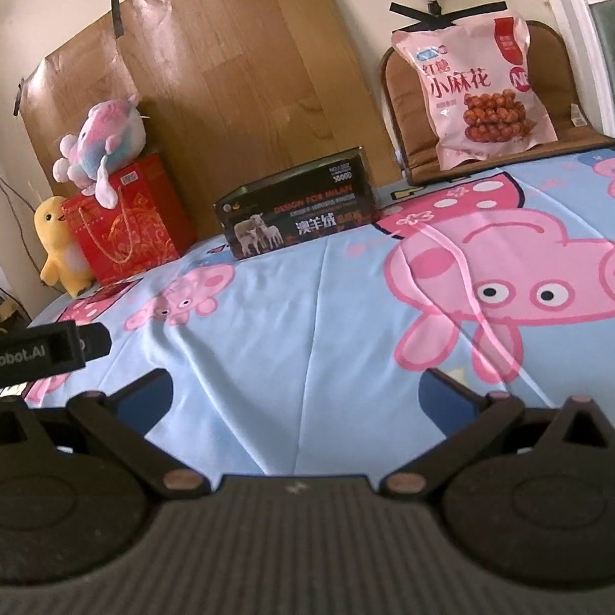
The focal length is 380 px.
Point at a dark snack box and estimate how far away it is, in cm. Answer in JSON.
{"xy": [324, 196], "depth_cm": 42.4}
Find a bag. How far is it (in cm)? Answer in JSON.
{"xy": [147, 230], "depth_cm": 62.2}
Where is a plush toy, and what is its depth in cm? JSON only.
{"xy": [111, 141], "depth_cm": 53.2}
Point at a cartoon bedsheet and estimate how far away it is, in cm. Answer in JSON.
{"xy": [549, 280], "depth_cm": 21.6}
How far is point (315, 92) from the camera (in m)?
0.568
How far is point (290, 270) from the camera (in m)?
0.394
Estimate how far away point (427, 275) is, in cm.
28.3
